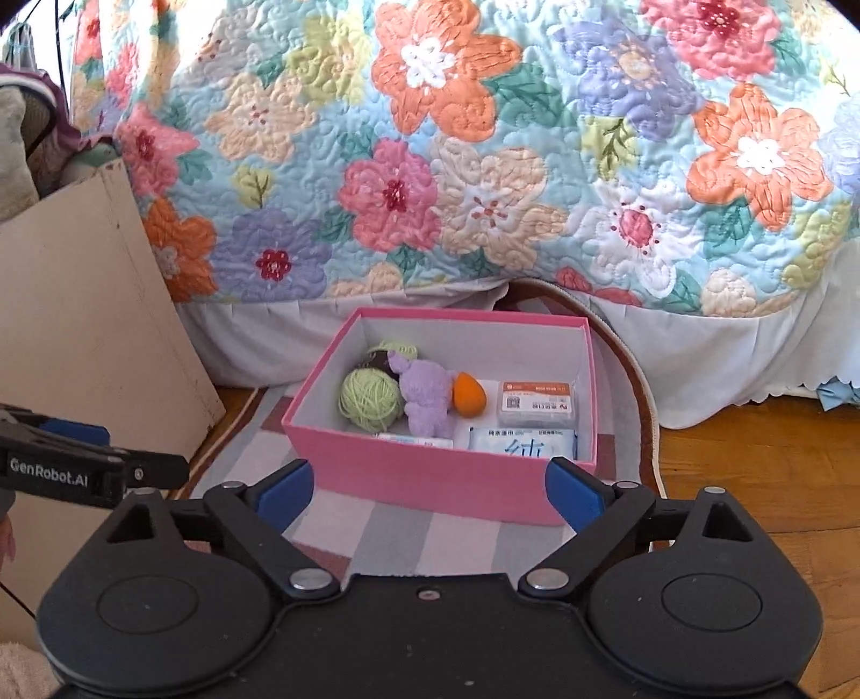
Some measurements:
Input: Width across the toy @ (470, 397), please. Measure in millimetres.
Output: 39mm
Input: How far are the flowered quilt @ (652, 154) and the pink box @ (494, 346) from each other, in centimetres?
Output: 29.0cm
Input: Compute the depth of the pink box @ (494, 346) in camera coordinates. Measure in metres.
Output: 0.484m
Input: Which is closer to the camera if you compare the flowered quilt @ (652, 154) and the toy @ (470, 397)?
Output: the flowered quilt
